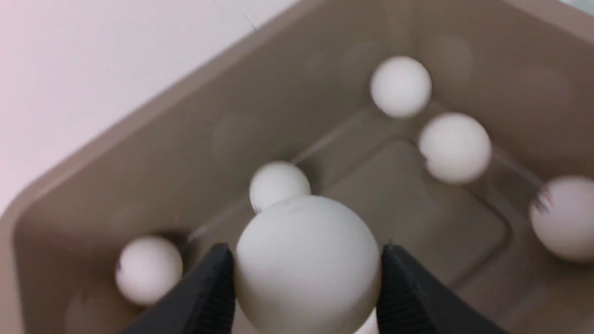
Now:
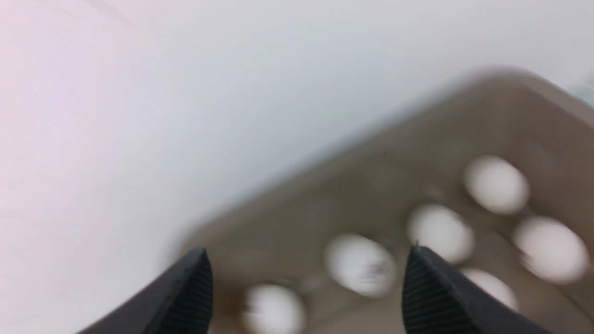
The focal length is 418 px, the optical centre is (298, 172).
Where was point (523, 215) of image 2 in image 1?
[430, 115]
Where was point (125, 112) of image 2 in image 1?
out of view
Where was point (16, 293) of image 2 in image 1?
out of view
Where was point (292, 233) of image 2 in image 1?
[161, 172]
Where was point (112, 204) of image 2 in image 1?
out of view
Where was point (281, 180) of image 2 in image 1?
[135, 114]
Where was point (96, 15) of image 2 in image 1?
out of view
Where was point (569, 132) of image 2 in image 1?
[456, 6]
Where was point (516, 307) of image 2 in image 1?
[421, 215]
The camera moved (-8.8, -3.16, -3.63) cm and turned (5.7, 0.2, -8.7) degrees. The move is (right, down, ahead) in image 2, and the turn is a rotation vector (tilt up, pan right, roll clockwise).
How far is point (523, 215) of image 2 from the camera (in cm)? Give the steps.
In image 1: (430, 115)
Lens distortion: small
With the camera's turn undone = (430, 115) rotated by (-5.7, -0.2, 8.7) degrees = (432, 177)
Shift in x = 432 - 523 = -91 px
Pixels from centre = 432 - 298 = 134 px
Depth = (focal length * move right - pixels from centre * move ahead) / shift = (418 * (-8.8) - 134 * (-3.63)) / (-91) = (-3678.4 - (-486.42)) / (-91) = -3191.98 / (-91) = 35.1 cm
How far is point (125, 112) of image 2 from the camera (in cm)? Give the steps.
In image 1: out of view, so can't triangulate
Estimated depth: about 22.1 cm
